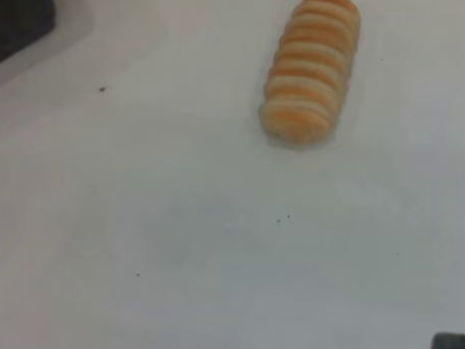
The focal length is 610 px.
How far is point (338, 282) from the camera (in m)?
0.449
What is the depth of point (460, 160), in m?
0.497
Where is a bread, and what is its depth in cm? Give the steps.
Location: (304, 91)
Opposite edges: (274, 55), (348, 78)
Size in pixels = √((348 − 274)² + (78 − 55)²) = 77 px
Physical size ≈ 6.3 cm
Depth = focal length × physical size / size in pixels = 610 × 6.3 / 77 = 49.9 cm
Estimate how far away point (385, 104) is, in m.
0.520
